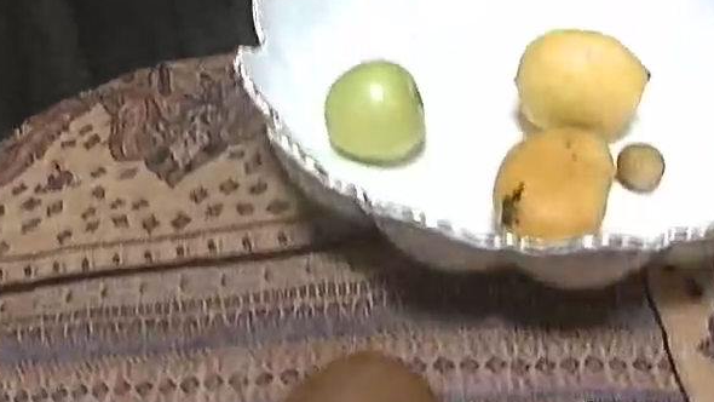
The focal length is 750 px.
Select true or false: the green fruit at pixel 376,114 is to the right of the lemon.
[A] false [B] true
A
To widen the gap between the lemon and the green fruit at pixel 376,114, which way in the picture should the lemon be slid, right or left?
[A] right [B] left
A
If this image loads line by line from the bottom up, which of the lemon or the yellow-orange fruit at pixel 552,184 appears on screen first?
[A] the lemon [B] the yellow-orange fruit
B
